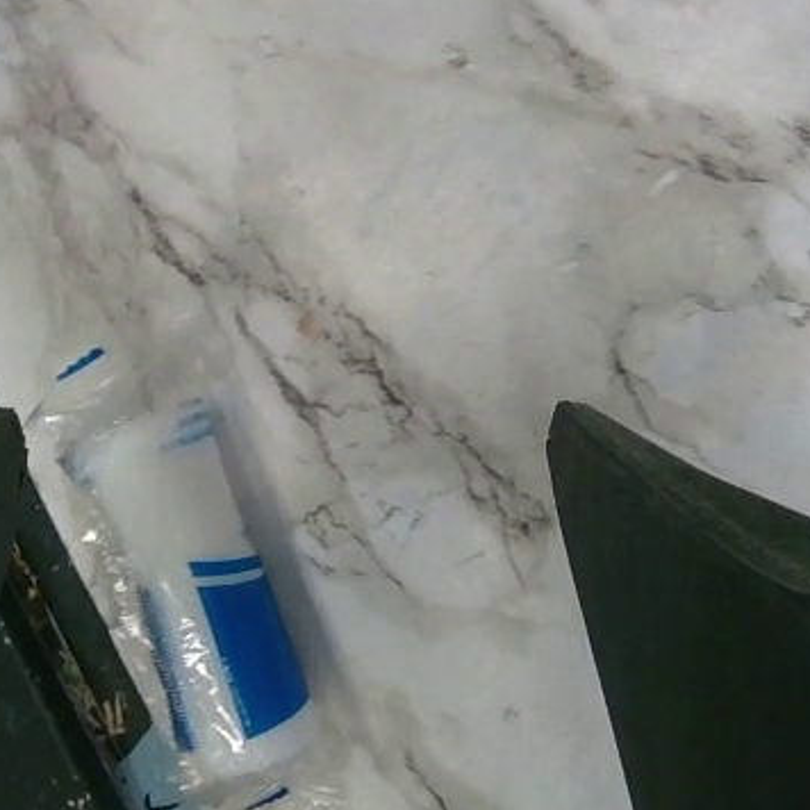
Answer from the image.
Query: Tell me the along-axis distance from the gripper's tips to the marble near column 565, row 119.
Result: 0.069 metres
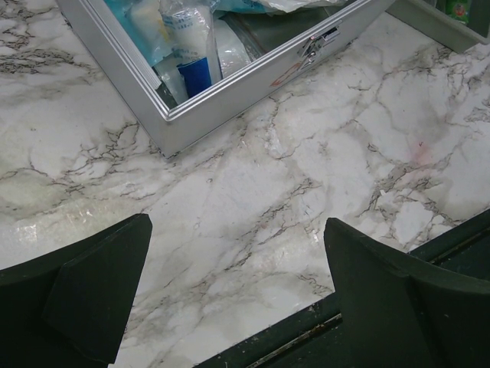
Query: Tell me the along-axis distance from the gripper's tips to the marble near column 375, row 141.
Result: 0.175 metres
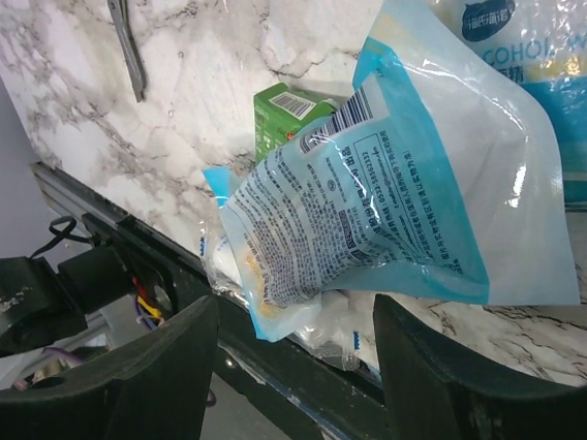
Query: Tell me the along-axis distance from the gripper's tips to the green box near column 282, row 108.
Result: 0.059 metres
